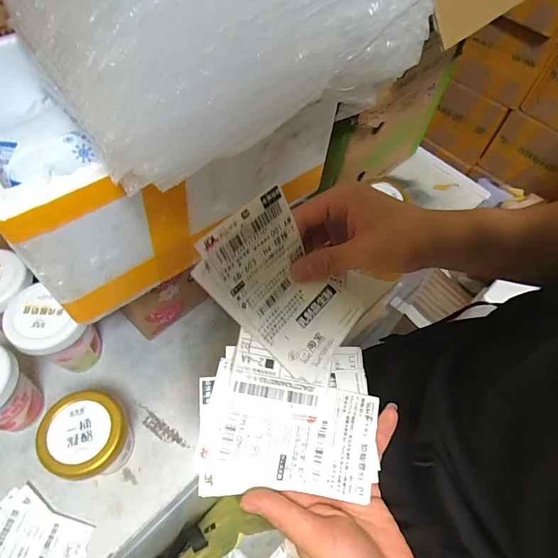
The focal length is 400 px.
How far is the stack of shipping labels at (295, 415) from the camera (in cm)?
30.2
